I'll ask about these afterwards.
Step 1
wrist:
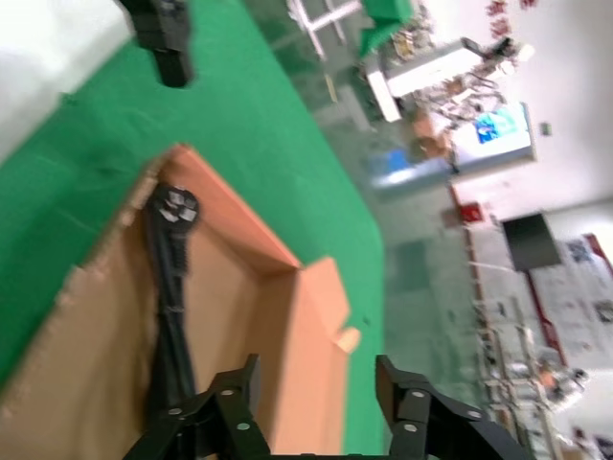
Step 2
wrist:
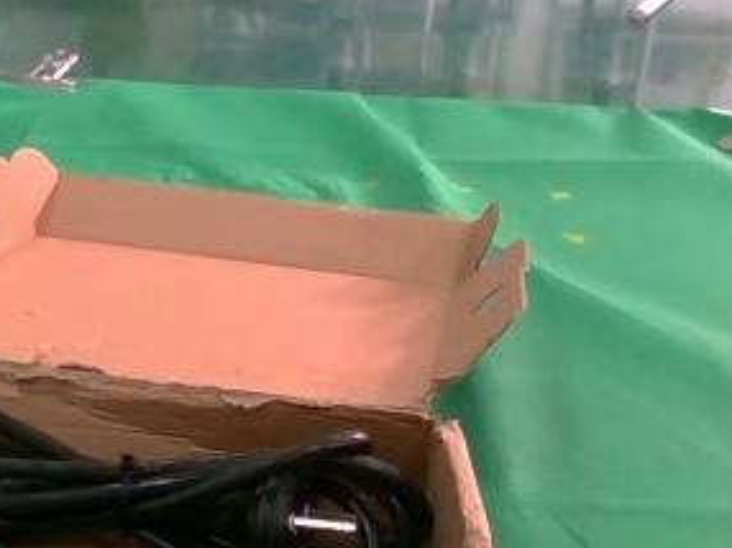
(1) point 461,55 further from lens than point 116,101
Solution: yes
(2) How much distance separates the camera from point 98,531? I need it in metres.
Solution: roughly 0.32 m
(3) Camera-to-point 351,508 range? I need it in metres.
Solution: roughly 0.32 m
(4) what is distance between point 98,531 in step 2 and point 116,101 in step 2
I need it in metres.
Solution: roughly 0.43 m
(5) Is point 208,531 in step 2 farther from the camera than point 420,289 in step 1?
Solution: no
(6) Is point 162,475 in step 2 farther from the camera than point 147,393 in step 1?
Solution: yes
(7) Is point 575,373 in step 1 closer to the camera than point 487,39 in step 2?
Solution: no
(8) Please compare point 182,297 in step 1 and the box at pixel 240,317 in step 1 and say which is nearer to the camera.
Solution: point 182,297 in step 1
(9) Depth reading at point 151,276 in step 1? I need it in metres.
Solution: roughly 0.30 m
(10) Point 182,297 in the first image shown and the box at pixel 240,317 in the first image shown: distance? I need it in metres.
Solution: roughly 0.10 m
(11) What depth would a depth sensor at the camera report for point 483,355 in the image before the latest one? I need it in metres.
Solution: roughly 4.69 m
